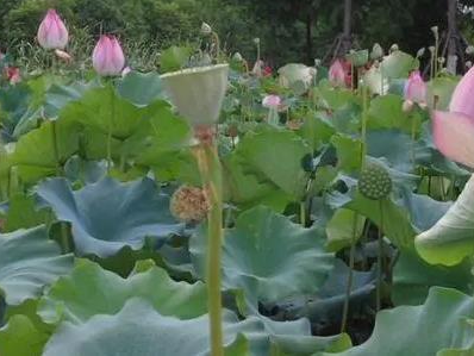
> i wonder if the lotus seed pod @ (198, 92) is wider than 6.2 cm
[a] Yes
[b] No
a
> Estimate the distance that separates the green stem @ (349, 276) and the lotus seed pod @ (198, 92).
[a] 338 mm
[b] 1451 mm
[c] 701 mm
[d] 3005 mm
b
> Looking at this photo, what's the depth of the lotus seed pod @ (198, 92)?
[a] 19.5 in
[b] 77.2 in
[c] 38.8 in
b
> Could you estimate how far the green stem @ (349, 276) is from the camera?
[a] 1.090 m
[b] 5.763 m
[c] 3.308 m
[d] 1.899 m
c
